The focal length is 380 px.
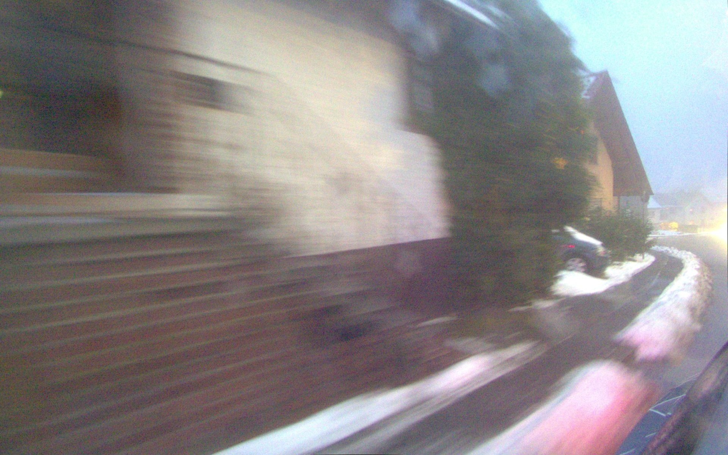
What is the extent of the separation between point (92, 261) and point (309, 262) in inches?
90.7

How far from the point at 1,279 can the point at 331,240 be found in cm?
284

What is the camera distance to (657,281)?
9.50 metres

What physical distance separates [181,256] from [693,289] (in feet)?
31.3

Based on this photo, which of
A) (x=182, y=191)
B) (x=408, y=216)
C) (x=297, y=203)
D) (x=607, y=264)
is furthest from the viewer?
(x=607, y=264)

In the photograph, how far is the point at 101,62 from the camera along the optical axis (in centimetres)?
196

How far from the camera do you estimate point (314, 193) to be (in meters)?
4.06

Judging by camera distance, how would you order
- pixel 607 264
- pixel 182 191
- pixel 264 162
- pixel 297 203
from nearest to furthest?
pixel 182 191, pixel 264 162, pixel 297 203, pixel 607 264

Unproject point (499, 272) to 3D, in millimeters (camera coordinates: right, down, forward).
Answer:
(2179, 730, 5857)

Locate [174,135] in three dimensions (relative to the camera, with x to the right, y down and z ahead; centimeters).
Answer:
(-155, -71, 316)

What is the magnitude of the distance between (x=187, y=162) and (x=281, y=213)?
988 mm

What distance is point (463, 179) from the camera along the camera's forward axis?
5.21 m

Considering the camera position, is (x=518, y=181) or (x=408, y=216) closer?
(x=408, y=216)

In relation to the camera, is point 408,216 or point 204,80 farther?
point 408,216

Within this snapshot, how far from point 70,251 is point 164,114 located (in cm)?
181

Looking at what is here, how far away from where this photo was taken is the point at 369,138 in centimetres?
453

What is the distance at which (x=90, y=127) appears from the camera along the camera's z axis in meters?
3.65

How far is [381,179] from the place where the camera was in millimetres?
4655

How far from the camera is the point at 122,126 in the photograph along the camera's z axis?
11.5ft

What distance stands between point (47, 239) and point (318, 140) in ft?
8.99

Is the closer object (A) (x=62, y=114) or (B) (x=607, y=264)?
(A) (x=62, y=114)

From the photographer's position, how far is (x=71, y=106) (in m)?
3.22

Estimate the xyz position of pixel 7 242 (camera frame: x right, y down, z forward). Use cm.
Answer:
(-151, 8, 162)
